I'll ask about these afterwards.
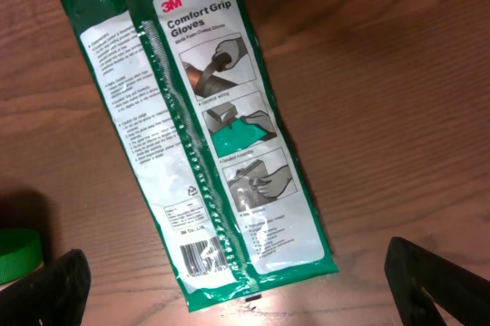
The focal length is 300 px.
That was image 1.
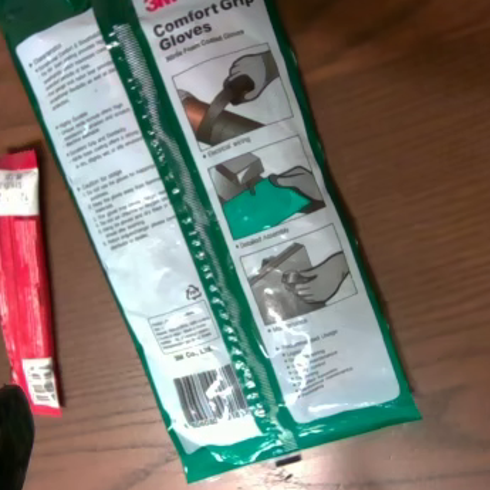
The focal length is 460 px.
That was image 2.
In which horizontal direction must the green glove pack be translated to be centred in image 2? right
